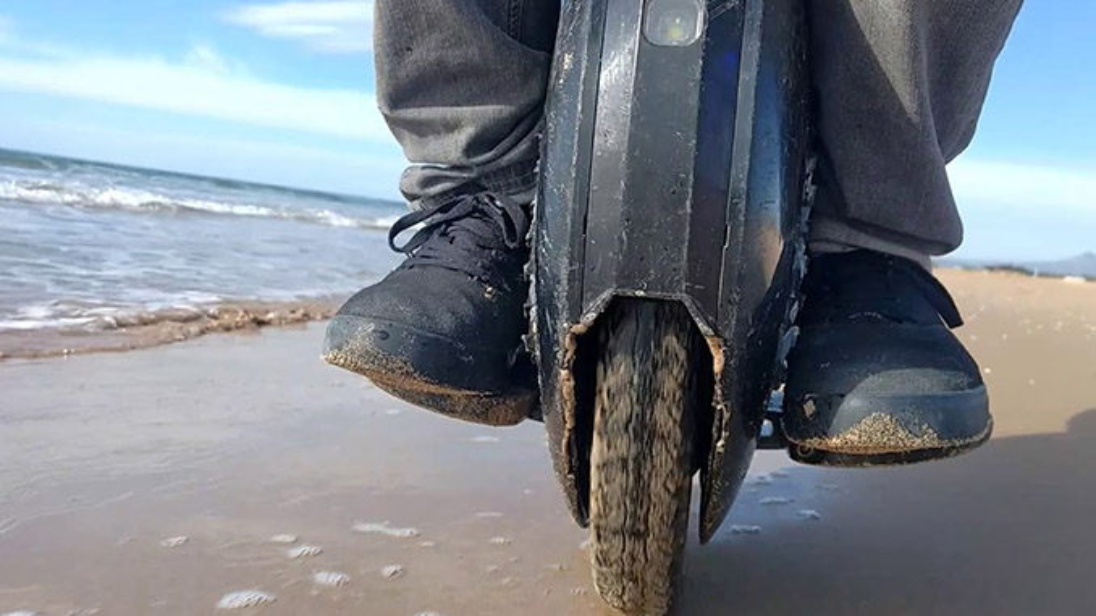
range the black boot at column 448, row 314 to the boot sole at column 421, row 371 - 3.8 centimeters
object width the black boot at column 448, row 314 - 9.7 centimeters
